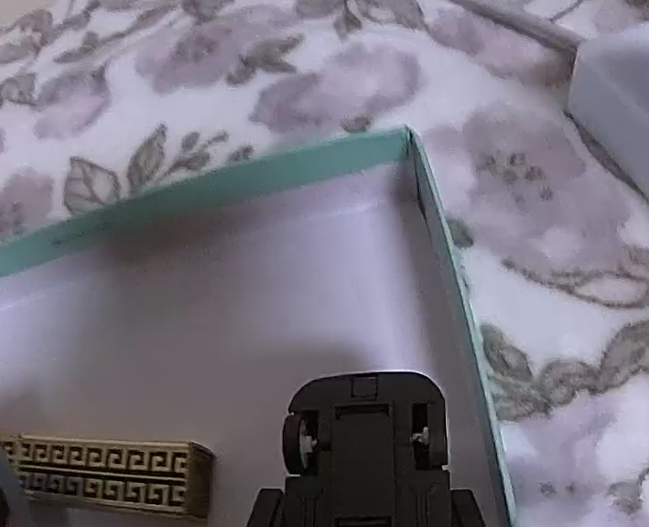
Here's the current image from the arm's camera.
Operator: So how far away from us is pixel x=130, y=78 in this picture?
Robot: 26.0 cm
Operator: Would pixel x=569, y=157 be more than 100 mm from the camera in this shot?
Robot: yep
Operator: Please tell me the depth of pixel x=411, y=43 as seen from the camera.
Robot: 22.6 cm
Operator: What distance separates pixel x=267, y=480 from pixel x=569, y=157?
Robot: 14.5 cm
